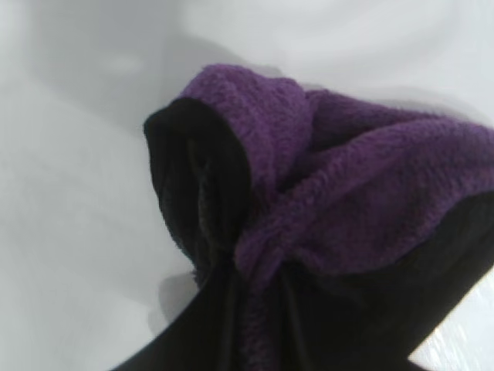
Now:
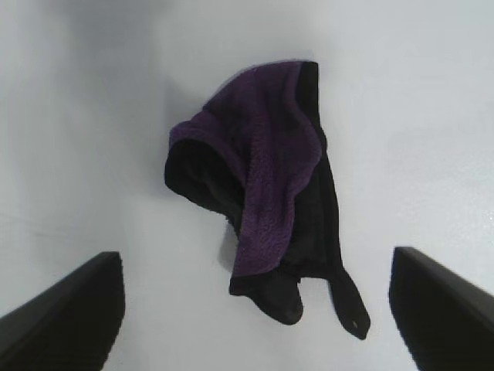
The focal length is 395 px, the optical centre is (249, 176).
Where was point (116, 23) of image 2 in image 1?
out of view
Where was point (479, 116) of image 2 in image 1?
out of view
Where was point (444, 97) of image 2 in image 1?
out of view
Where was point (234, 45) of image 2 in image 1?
out of view
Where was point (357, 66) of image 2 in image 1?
out of view
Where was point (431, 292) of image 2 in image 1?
on the gripper
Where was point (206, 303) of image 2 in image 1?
out of view
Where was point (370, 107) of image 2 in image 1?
out of view
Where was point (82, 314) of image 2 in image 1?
on the gripper
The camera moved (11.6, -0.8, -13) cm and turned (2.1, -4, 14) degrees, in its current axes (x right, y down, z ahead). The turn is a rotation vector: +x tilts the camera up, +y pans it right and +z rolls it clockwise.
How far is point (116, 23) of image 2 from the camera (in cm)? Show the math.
Match in image 1: out of view, so can't triangulate
Depth by eye ≈ 23.1 cm
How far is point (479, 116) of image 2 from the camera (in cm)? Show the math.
Match in image 1: out of view, so can't triangulate
Depth by eye ≈ 21.2 cm
